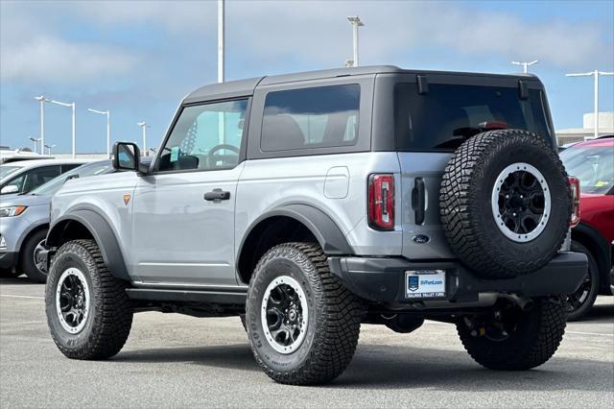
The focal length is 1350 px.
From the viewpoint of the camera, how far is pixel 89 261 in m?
10.1

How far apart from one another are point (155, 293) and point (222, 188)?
43.2 inches

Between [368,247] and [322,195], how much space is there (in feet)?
1.61

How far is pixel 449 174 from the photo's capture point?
8.09 m

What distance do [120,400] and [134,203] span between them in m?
2.49

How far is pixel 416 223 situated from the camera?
26.7 feet

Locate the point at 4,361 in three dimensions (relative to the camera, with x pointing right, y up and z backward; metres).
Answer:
(-2.18, -1.13, -9.72)

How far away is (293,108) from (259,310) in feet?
4.46

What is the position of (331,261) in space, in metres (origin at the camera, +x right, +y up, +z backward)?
(0.15, -0.35, -8.15)

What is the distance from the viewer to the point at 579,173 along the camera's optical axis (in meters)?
13.9

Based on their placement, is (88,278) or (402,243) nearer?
(402,243)

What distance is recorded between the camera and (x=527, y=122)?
906 centimetres

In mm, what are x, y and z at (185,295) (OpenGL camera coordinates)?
(-861, -644, -9562)

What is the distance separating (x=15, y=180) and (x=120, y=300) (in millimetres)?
10981

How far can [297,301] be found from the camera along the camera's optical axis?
8430 mm

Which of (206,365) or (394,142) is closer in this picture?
(394,142)

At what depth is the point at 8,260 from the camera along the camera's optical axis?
61.7 feet

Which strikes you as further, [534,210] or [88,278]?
[88,278]

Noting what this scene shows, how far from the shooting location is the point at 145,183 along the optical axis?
9922 mm

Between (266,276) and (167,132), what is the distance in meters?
1.88

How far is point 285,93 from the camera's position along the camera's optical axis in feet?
29.5
